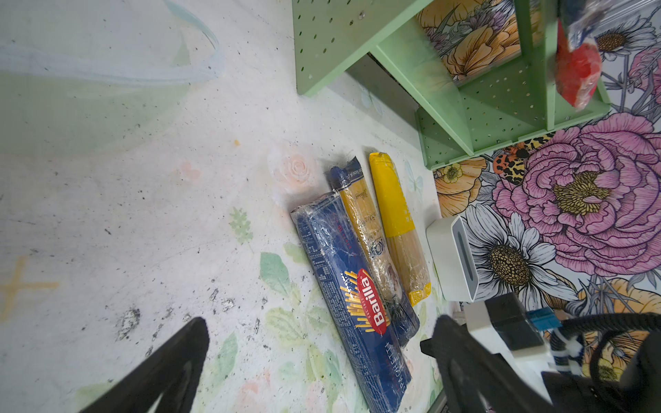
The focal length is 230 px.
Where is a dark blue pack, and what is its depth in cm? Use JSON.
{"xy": [327, 234], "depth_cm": 26.9}
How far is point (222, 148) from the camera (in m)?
0.236
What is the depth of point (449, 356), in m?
0.086
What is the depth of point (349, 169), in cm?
34.2
